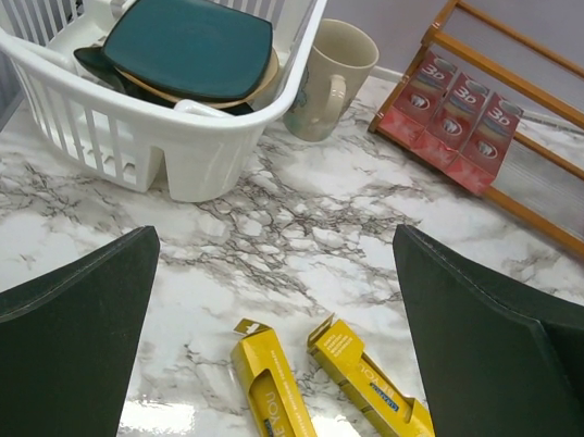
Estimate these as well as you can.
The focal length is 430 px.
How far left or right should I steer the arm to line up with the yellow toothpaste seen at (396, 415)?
Right: 9.7 centimetres
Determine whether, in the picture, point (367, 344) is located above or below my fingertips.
Below
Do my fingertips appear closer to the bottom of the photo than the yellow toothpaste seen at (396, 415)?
No
